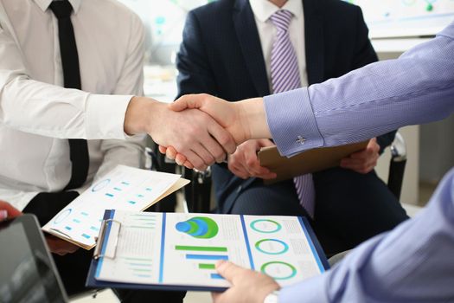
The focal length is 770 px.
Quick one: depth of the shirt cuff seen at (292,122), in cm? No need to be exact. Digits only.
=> 132
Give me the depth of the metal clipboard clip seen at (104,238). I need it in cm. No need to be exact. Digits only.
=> 109
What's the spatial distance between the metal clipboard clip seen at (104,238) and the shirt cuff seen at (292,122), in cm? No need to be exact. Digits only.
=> 40
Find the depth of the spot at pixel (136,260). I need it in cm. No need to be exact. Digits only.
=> 106
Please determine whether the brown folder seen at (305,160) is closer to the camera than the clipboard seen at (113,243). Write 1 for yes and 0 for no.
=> 0
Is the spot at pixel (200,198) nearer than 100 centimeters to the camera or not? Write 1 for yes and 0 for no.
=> 0
